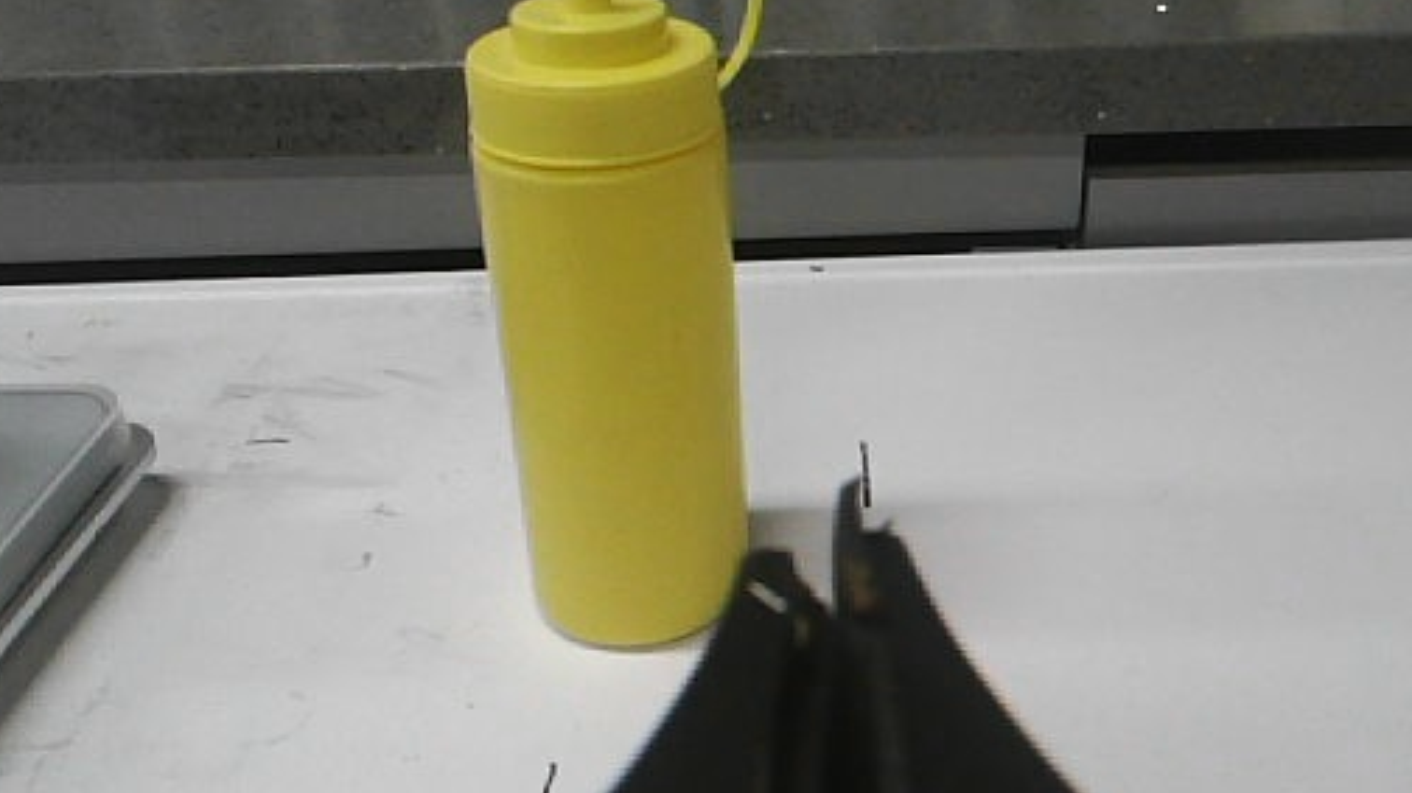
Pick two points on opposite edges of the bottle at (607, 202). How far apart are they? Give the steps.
Physical span ~ 6.2 cm
Edges: (480, 200), (729, 205)
Span in the image = sqrt((729 - 480)**2 + (205 - 200)**2) = 249 px
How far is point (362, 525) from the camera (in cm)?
43.7
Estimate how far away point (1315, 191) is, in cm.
59.7
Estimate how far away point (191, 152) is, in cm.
57.5
